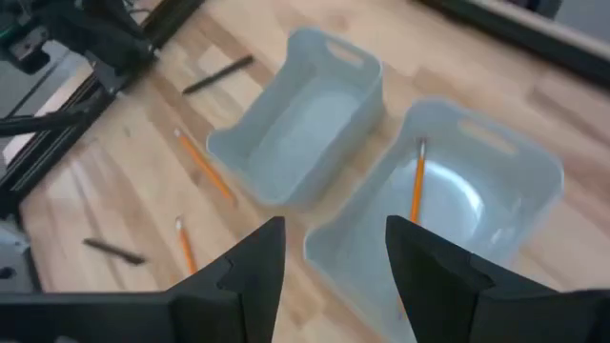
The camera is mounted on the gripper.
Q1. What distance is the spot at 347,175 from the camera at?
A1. 38.2 centimeters

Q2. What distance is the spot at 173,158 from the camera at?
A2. 49.6 centimeters

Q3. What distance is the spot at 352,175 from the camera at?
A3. 37.9 centimeters

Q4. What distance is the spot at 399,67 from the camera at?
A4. 40.0 centimeters

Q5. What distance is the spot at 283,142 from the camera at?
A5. 42.5 centimeters

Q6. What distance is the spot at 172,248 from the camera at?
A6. 44.4 centimeters

